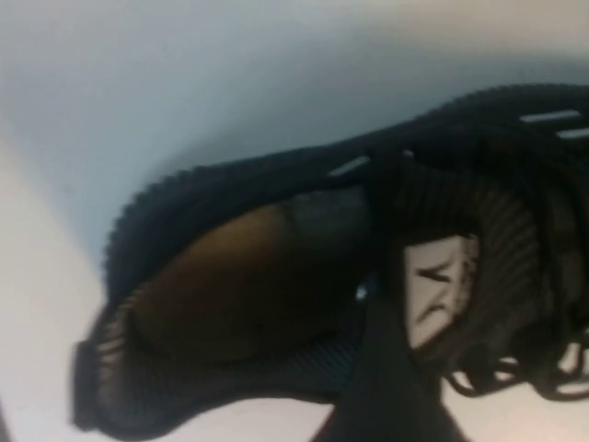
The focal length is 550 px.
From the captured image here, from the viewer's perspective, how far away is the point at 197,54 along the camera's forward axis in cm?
24.5

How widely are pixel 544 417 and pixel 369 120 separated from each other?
6.21 inches

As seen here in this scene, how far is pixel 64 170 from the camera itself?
0.251 metres

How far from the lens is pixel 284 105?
0.806ft

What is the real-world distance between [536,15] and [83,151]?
20.7 centimetres

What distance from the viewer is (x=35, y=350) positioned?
263 mm

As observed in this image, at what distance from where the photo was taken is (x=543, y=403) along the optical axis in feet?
0.835

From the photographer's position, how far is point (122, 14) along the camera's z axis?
9.64 inches

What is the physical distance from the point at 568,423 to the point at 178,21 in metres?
0.253

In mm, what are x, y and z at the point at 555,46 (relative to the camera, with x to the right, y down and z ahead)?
(116, -78, 241)

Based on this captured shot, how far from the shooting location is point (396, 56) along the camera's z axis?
24.3 centimetres

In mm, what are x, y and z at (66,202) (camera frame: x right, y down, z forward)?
(-100, -11, 253)

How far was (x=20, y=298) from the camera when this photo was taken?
260 mm

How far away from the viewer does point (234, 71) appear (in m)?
0.245

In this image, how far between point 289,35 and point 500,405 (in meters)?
0.192

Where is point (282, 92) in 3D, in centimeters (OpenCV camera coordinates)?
(-0.2, -6.0, 24.5)

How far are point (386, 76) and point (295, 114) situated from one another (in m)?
0.043
